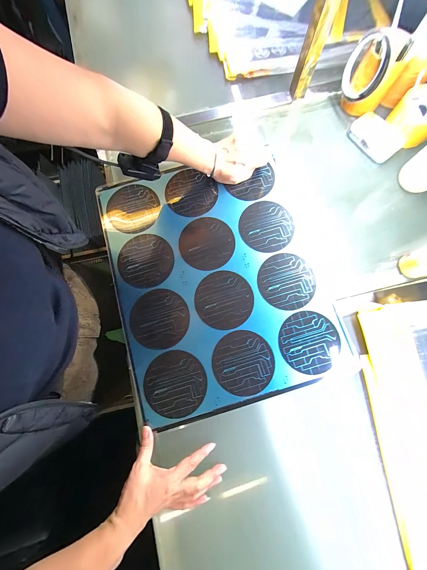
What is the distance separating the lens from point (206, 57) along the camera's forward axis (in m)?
0.548

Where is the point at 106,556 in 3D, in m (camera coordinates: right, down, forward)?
(-0.132, 0.334, 0.249)

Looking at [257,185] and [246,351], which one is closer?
[246,351]

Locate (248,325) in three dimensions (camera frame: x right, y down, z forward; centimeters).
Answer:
(6.6, 8.0, 39.1)

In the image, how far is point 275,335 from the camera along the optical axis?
38.8 centimetres

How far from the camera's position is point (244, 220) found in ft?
1.409

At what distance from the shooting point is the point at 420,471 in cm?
35.1

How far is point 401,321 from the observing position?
1.233ft

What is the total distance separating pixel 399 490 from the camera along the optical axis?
35.3 centimetres

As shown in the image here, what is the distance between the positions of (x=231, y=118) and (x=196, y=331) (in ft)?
1.614

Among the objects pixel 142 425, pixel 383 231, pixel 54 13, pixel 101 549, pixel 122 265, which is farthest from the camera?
pixel 54 13

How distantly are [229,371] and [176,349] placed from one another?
0.349 ft

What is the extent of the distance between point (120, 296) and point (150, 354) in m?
0.128

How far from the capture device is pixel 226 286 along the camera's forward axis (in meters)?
0.409

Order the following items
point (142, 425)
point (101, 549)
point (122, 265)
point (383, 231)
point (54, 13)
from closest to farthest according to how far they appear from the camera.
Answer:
point (101, 549)
point (142, 425)
point (122, 265)
point (383, 231)
point (54, 13)

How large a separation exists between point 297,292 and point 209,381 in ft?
0.781

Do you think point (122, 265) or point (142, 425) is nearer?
point (142, 425)

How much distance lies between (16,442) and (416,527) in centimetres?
60.2

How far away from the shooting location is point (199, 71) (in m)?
0.606

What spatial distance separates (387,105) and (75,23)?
0.900 meters

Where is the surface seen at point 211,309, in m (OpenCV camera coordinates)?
(-0.005, 0.049, 0.400)

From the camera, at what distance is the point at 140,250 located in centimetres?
43.1
